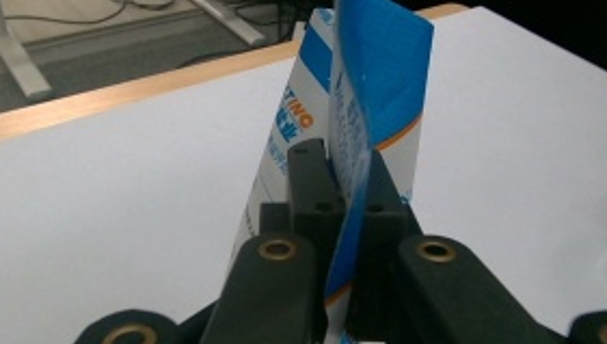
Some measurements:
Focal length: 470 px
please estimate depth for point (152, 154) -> Roughly 29 centimetres
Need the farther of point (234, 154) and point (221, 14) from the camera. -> Point (221, 14)
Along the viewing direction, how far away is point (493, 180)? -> Roughly 34 centimetres
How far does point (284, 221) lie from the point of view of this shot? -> Roughly 10 centimetres
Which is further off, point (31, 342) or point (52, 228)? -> Point (52, 228)
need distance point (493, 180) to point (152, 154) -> Roughly 24 centimetres
